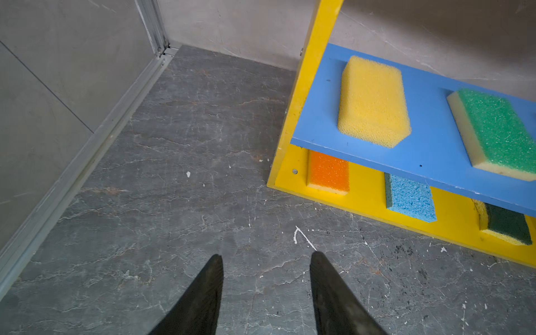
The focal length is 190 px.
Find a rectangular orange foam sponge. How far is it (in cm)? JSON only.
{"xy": [328, 175], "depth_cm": 32.1}
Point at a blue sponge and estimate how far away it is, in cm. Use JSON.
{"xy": [408, 196], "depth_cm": 32.6}
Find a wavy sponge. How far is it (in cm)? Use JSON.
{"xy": [373, 110], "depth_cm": 20.6}
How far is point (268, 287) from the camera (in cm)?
26.2
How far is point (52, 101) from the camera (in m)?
0.31
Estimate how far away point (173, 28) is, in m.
0.49
